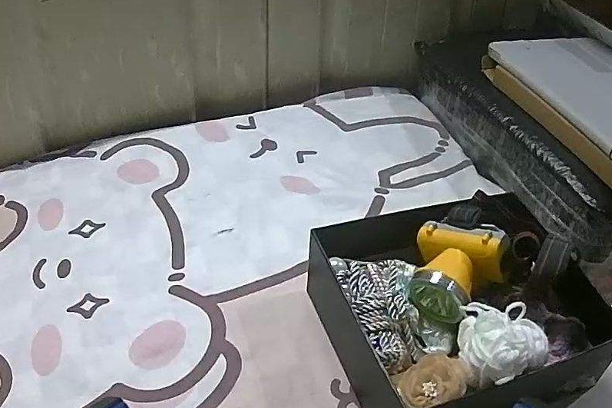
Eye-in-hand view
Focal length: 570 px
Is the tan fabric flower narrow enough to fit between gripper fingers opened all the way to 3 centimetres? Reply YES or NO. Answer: NO
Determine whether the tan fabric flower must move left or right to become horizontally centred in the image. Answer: left
